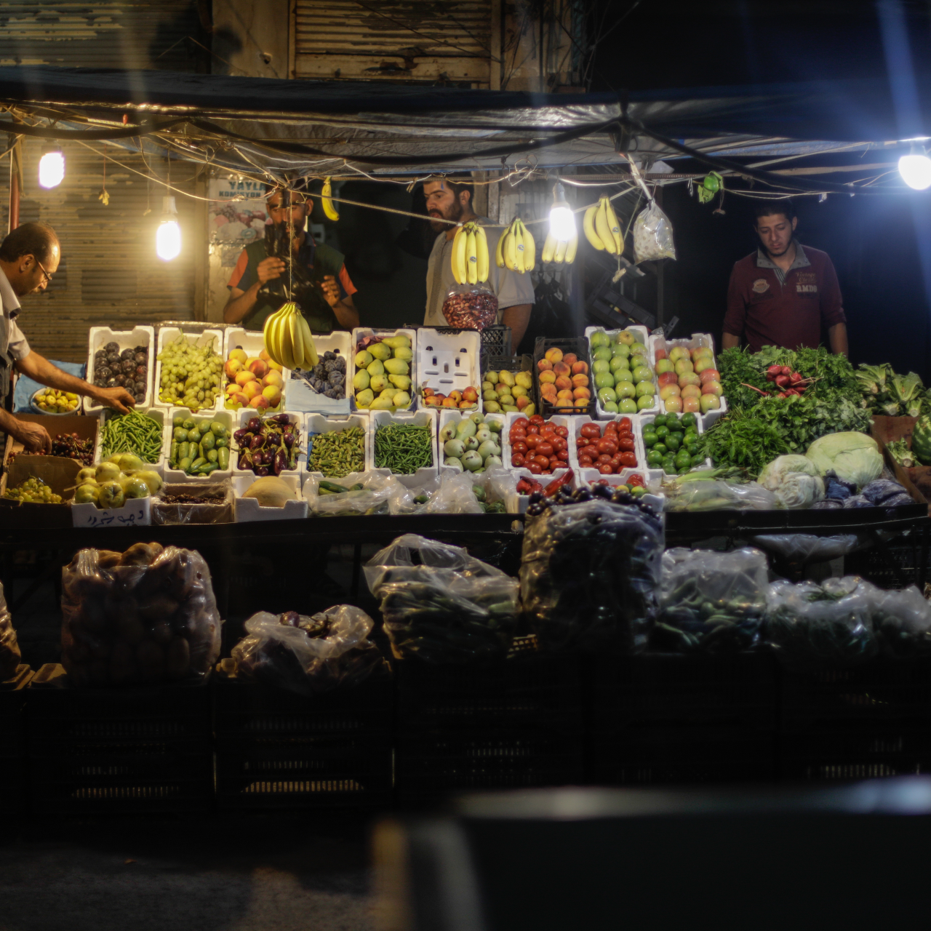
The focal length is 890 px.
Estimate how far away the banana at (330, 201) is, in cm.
654.7
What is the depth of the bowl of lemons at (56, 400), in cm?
693.0
